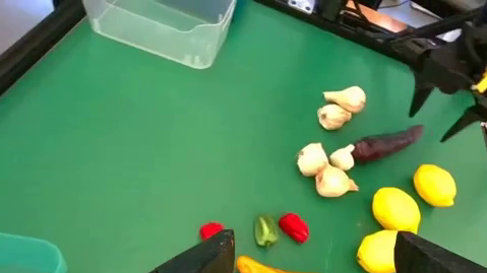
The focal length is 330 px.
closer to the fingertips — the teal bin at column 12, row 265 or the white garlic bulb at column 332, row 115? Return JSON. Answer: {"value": "teal bin"}
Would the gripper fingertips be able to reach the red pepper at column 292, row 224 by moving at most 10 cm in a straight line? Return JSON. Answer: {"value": false}
